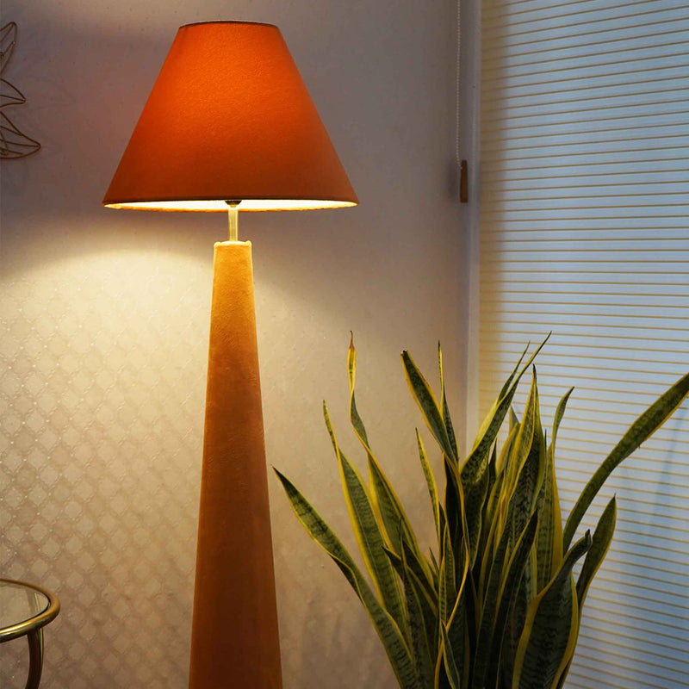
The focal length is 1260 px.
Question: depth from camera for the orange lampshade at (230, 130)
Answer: 202.0cm.

